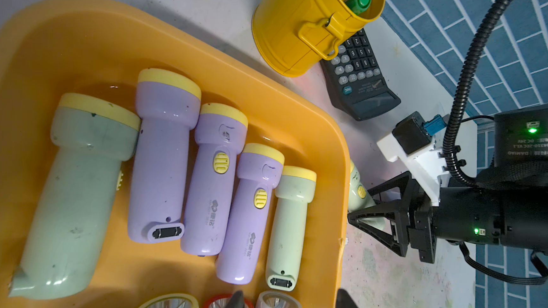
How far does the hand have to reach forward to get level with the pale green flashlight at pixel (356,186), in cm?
17.8 centimetres

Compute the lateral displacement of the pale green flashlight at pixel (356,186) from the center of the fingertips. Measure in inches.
Right: 3.4 inches

